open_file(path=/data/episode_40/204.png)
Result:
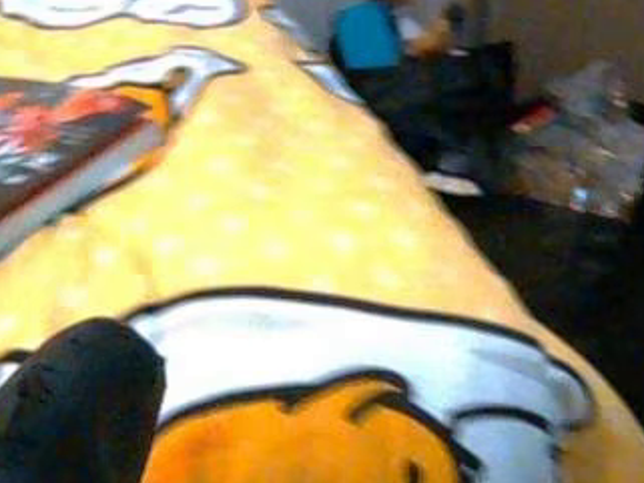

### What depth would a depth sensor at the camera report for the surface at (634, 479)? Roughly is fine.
37 cm

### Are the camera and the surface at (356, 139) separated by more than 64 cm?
no

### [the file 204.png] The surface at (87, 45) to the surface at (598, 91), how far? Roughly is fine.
70 cm

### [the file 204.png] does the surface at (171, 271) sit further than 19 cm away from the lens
yes

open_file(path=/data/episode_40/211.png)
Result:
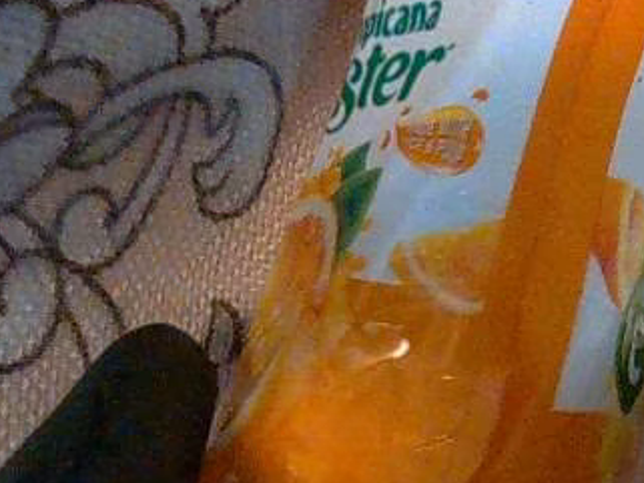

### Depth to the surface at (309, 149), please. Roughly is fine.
12 cm

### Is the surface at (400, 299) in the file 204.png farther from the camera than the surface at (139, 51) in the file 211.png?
yes

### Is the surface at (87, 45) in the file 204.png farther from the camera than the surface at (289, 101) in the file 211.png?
yes

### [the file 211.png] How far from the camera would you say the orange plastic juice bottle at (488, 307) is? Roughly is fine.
9 cm

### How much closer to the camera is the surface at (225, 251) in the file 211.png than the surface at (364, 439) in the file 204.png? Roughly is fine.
19 cm

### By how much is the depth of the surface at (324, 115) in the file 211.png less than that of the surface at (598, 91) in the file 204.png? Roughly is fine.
92 cm

